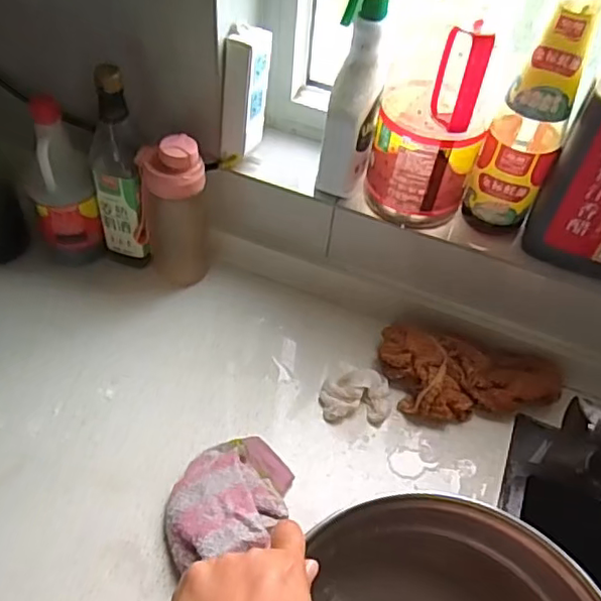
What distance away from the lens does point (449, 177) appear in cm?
63.2

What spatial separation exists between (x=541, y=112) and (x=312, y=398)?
0.38 metres

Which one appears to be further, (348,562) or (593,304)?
(593,304)

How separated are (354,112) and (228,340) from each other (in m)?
0.31

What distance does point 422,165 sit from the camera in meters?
0.62

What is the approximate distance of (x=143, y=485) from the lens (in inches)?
23.73

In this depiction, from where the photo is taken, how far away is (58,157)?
67.4cm

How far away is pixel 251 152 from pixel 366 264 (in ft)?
0.66

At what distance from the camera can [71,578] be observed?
53.9cm

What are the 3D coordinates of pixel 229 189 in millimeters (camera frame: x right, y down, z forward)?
(-86, -134, 730)

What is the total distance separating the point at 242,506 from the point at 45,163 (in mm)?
429

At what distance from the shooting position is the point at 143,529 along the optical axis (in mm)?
575

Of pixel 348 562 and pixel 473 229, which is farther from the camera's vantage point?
pixel 473 229

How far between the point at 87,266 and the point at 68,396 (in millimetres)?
219

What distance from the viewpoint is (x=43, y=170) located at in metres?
0.67

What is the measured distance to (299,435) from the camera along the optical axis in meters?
0.66

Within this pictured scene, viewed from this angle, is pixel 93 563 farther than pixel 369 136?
No

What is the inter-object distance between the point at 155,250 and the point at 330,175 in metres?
0.24

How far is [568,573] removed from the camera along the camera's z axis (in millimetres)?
435

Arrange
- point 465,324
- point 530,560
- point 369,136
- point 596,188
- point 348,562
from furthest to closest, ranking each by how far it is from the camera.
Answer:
1. point 465,324
2. point 369,136
3. point 596,188
4. point 348,562
5. point 530,560

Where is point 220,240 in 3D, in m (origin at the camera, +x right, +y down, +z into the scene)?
(-0.102, -0.076, 0.766)

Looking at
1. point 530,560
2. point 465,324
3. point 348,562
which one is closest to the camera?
point 530,560

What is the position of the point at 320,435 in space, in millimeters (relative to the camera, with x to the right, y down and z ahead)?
(21, 148, 662)
